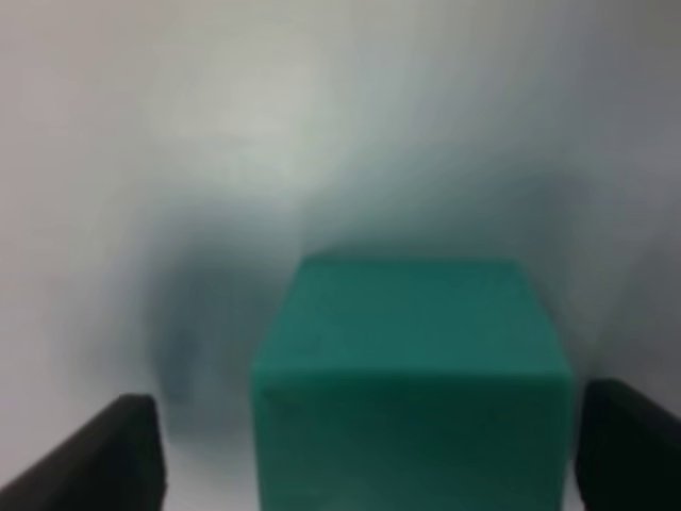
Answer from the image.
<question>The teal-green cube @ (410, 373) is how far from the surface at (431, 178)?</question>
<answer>About 4.2 centimeters apart.</answer>
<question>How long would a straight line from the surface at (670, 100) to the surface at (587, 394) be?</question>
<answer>Roughly 5.1 centimeters in a straight line.</answer>
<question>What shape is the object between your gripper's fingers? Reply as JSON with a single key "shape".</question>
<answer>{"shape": "cube"}</answer>
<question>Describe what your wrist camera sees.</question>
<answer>A teal-green block sits on a plain, pale greyish surface, with soft shadows around it. Two dark gripper fingertips show at the lower left and lower right, one on each side of the block. The picture is rather blurry.</answer>
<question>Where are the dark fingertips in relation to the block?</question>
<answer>The dark fingertips are on either side of the block, one to its left and one to its right.</answer>
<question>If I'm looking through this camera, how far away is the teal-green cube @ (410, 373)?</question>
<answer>8.5 centimeters or so.</answer>
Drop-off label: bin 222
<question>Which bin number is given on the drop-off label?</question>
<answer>The drop-off label gives bin 222.</answer>
